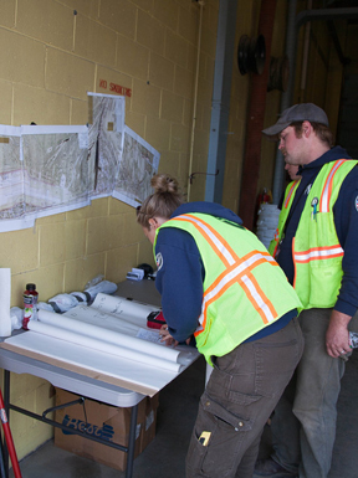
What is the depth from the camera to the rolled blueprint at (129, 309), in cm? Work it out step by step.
Edges: (91, 305), (159, 311)
Actual size across the line of sight ≈ 32.4 cm
Apparent size = sqrt((159 - 91)^2 + (311 - 305)^2) = 68 px
Focal length ≈ 480 px
Depth = focal length * actual size / apparent size = 480 * 32.4 / 68 = 228.7 cm
